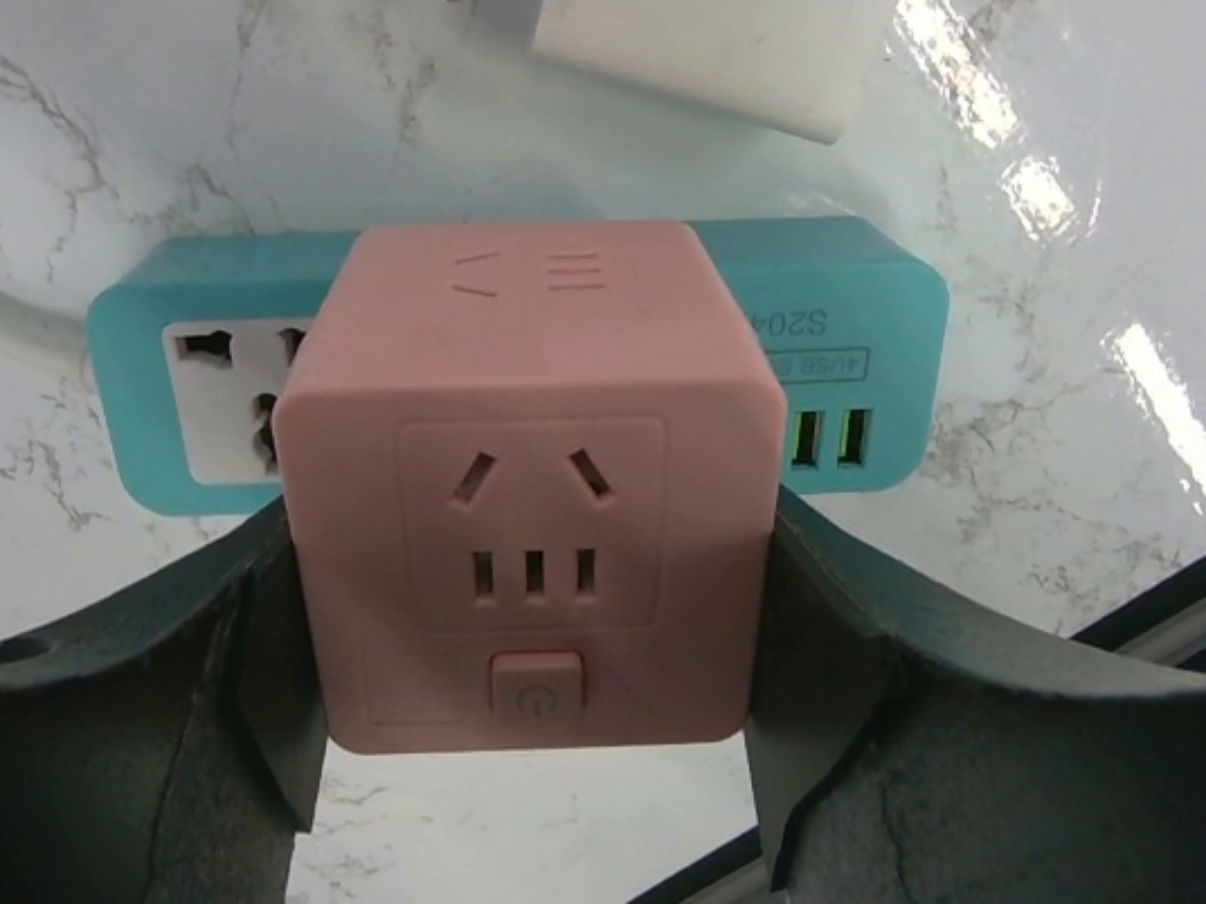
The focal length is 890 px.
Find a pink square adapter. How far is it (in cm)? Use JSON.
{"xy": [532, 414], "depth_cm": 10.0}
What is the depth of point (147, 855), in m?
0.070
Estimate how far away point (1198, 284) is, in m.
0.194
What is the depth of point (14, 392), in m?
0.195
